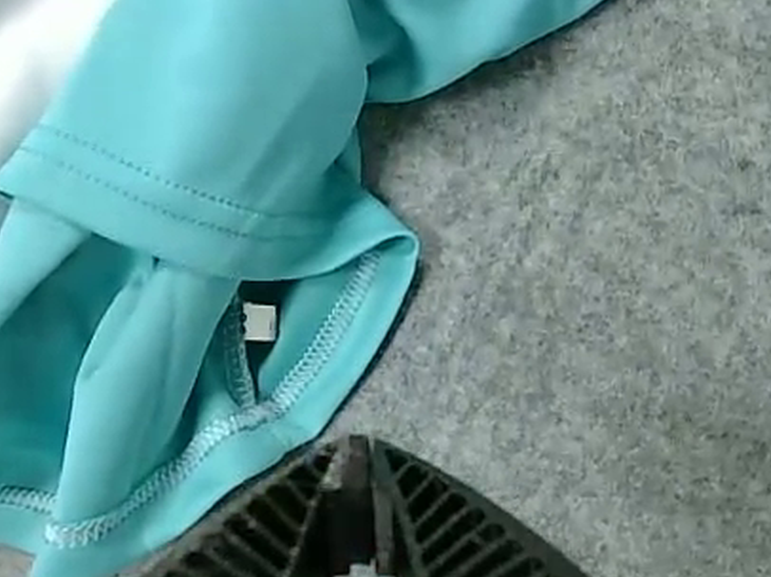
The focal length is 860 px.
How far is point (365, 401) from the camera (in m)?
0.248
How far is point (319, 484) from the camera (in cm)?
11.9
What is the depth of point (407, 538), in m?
0.105
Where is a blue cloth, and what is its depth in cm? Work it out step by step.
Pixel: (187, 173)
Opposite edges: (100, 26), (415, 261)
Apparent span = √((415 - 100)² + (261 - 26)²) = 393 px
Actual span ≈ 9.8 cm
Distance = focal length × actual span / apparent span = 860 × 9.8 / 393 = 21.4 cm
